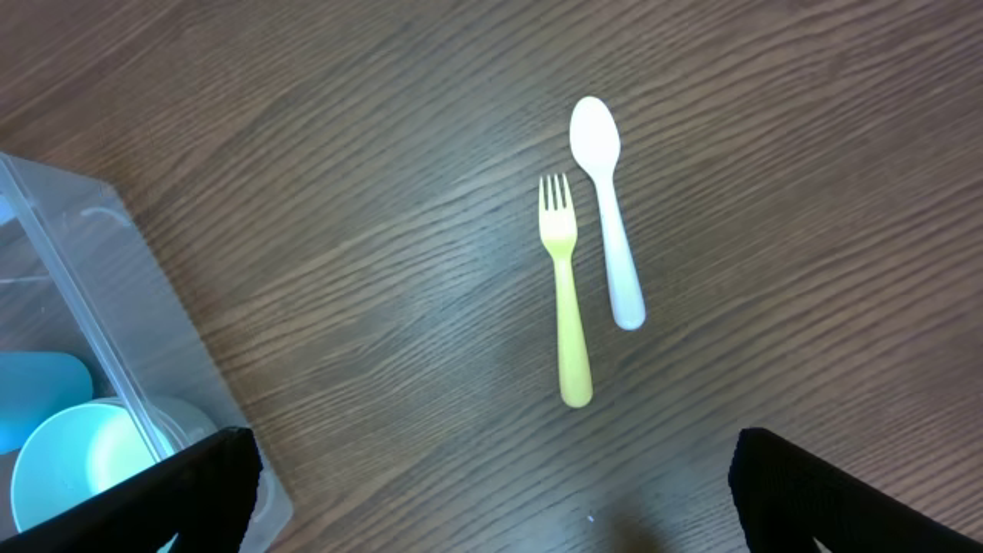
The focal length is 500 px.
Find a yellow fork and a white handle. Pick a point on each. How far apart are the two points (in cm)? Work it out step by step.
Yellow fork: pixel (558, 220), depth ≈ 34.6 cm
White handle: pixel (622, 277), depth ≈ 34.2 cm
Difference in the image plane ≈ 5.9 cm
Depth difference = 34.6 - 34.2 = 0.4 cm
Total distance = √(difference in the image plane² + depth difference²) = √(5.9² + 0.4²) = 5.9 cm
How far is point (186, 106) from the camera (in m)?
0.377
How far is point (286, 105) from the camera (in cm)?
36.9
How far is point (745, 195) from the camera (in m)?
0.341
